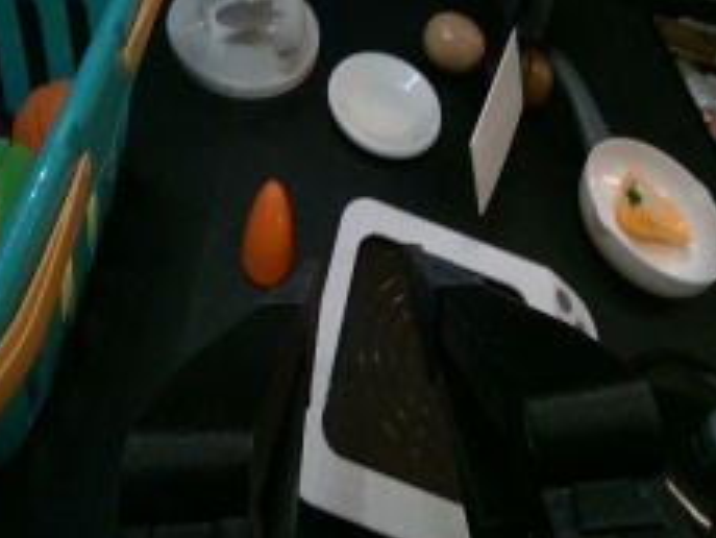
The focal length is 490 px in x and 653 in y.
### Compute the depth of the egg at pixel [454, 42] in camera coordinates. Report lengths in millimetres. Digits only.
439

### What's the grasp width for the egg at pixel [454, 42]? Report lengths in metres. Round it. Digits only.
0.05

